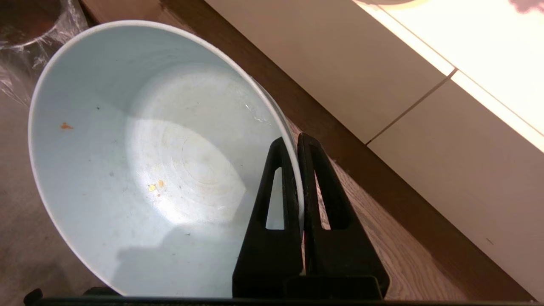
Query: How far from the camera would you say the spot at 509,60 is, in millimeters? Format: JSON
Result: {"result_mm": 353}
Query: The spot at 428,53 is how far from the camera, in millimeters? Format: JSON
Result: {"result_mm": 351}
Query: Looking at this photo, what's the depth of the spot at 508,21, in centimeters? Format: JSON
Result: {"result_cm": 36.9}
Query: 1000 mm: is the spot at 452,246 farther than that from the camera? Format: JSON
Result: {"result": false}
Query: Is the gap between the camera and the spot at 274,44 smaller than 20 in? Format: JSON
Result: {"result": false}
